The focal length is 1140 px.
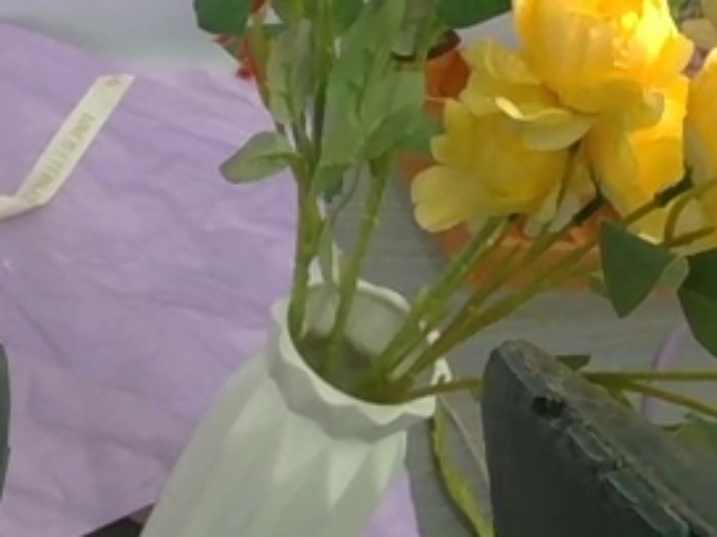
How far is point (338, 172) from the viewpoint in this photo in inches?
14.27

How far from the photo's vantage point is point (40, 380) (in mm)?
625

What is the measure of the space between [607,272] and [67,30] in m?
0.678

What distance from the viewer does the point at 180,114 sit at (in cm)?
87.6

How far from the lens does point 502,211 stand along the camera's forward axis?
1.009ft

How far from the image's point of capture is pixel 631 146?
10.84 inches

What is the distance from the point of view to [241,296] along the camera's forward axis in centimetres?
76.3

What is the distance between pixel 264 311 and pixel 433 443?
139 mm

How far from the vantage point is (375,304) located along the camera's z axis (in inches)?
16.50

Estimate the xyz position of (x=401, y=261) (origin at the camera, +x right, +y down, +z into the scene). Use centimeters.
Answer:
(3.1, -0.6, 86.6)

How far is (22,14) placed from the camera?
84.2 cm

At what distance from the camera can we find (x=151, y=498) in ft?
1.937

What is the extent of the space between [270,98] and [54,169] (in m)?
0.467

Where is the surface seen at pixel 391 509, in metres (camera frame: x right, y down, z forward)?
(0.018, 0.142, 0.688)

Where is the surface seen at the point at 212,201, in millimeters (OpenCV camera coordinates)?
(-108, -49, 824)
